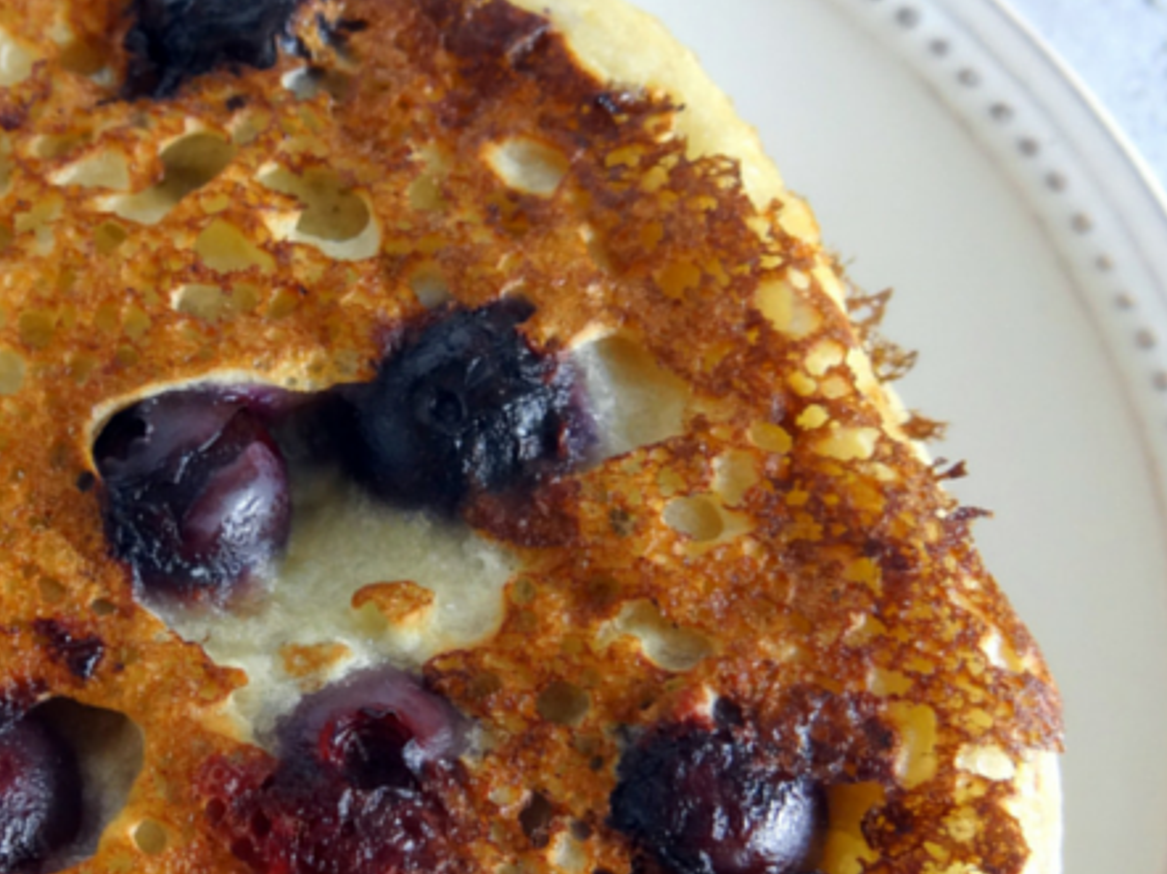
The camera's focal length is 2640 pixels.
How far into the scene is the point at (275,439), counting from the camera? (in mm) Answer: ~200 mm.
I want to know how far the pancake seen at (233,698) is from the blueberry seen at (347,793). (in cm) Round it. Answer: ~1 cm.
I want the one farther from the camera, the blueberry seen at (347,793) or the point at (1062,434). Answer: The point at (1062,434).
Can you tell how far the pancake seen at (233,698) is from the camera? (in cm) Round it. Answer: ~19 cm.
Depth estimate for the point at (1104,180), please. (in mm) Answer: ~237 mm.
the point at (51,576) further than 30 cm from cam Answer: Nope.
